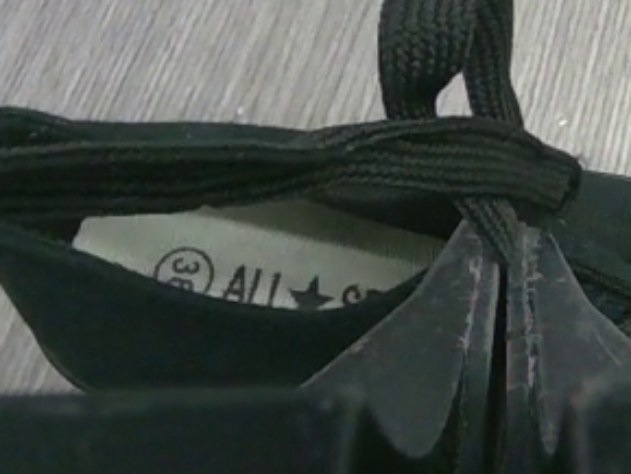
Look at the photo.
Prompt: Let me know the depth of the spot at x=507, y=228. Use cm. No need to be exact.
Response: It's about 14 cm away.

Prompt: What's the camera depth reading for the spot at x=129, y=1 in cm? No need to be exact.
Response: The depth is 27 cm.

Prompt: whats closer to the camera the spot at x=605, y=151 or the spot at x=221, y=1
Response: It looks like the spot at x=605, y=151 is nearer.

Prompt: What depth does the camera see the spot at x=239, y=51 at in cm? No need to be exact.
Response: That's 26 cm.

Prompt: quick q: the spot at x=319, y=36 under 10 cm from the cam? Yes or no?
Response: no

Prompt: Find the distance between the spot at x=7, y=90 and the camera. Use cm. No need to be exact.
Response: The camera is 27 cm from the spot at x=7, y=90.

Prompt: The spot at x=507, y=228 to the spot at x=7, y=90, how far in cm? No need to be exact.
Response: Looks like 17 cm.

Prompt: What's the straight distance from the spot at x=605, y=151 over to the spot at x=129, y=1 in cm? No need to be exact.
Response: 14 cm

